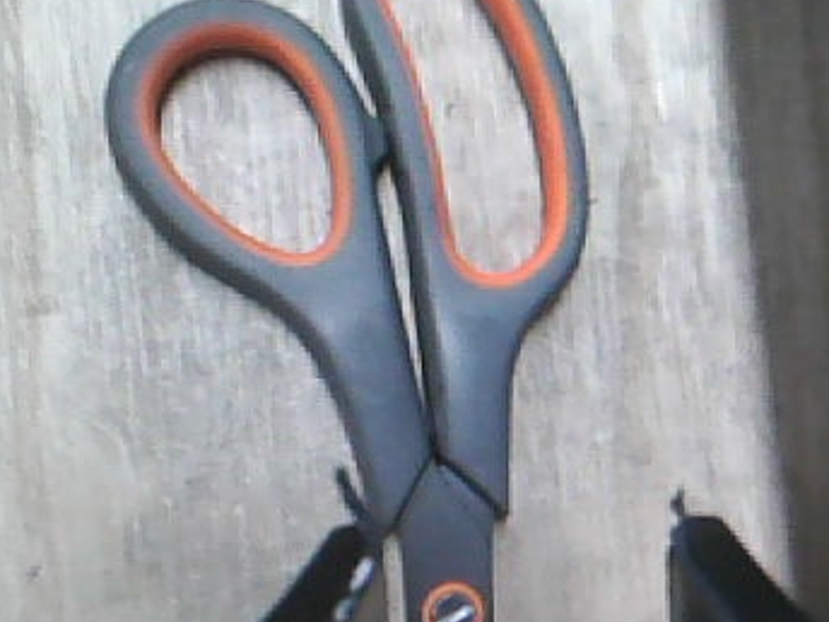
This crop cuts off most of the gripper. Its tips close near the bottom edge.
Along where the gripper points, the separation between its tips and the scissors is 8.5 centimetres.
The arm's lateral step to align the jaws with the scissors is 1.7 centimetres left.
